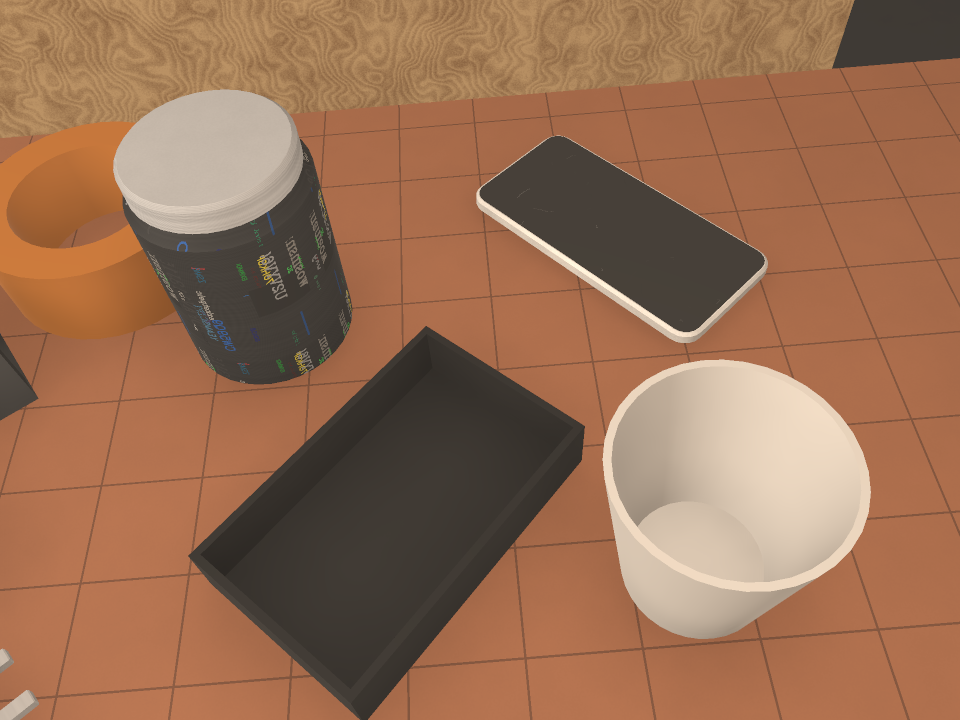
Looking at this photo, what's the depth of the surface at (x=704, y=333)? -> 0.430 metres
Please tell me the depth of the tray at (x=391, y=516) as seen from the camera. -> 0.379 metres
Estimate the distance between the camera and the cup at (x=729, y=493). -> 0.362 metres
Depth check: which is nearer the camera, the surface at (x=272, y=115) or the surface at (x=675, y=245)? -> the surface at (x=272, y=115)
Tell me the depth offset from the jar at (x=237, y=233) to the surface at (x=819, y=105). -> 0.185 metres
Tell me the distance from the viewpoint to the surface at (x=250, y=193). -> 0.334 metres
